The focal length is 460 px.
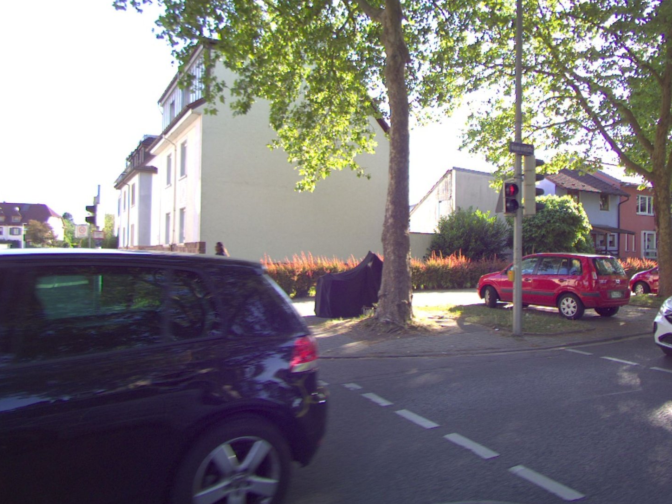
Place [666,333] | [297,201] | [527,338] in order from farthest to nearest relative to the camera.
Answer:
[297,201] → [527,338] → [666,333]

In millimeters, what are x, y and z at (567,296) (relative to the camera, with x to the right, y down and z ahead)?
(5455, 1018, 10479)

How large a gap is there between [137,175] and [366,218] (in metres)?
18.8

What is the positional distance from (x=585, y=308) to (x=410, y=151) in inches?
255

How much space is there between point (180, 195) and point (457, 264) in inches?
510

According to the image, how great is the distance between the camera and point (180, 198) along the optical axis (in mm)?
21707

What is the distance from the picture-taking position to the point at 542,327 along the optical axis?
27.7ft

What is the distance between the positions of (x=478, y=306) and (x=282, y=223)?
1195 cm

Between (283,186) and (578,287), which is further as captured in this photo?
(283,186)

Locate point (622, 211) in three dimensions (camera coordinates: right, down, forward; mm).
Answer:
(21759, -2917, 33549)

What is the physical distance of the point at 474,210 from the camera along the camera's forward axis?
24.5 m

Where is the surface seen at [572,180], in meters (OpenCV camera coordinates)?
(16.55, -4.79, 31.07)

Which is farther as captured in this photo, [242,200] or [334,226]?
[334,226]

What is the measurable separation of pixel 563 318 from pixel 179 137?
1880 cm

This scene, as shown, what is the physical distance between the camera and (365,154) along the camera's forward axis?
2338cm

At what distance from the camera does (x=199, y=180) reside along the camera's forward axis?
19112 mm

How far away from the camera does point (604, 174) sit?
34301 millimetres

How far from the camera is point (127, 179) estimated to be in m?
37.5

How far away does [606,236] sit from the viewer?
108ft

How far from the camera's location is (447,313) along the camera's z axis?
33.8 feet

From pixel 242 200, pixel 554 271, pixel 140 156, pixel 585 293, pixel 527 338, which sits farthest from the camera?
pixel 140 156

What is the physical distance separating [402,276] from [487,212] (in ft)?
68.5

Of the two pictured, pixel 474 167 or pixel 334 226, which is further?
pixel 474 167
